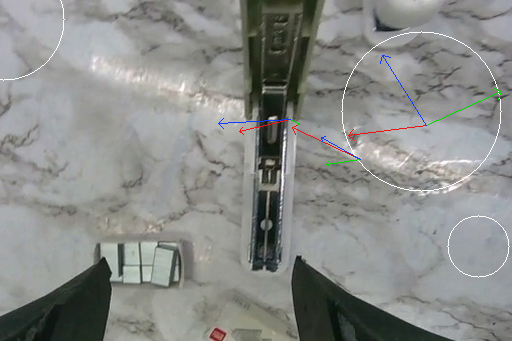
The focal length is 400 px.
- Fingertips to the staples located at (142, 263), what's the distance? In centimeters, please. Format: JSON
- {"answer_cm": 11.5}
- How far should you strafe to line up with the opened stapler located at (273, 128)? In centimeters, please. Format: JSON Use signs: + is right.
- {"right_cm": 3.5}
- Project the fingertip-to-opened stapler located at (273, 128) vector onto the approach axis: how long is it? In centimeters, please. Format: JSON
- {"answer_cm": 8.1}
